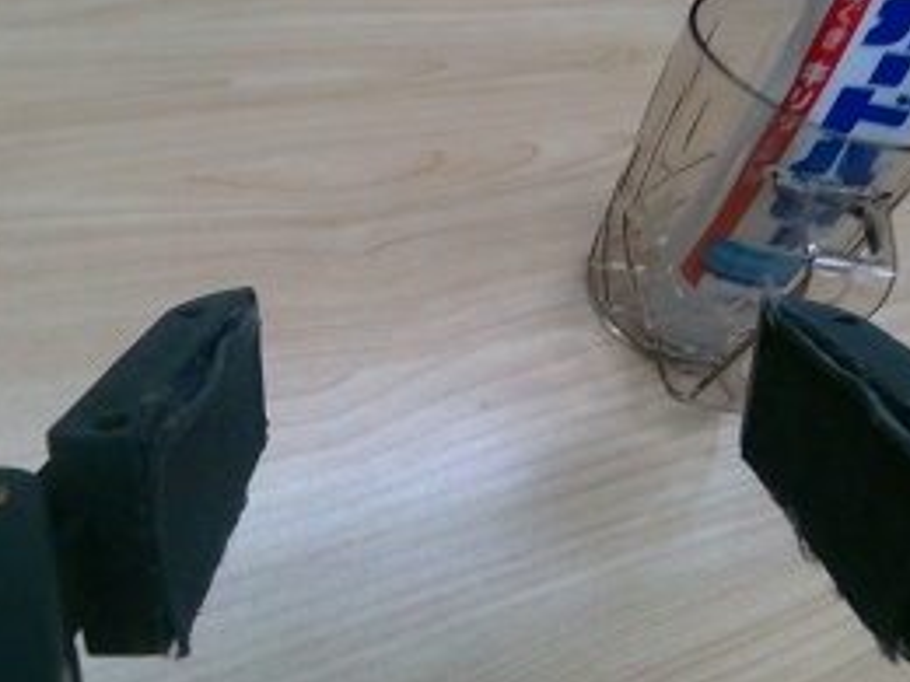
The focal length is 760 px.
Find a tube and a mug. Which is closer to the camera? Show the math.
Tube: pixel (897, 36), depth ≈ 16.9 cm
Mug: pixel (747, 229), depth ≈ 20.5 cm
Depths: 16.9 < 20.5
Closer: tube
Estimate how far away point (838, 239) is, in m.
0.195
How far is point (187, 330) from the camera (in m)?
0.085
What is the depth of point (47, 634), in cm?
5.0
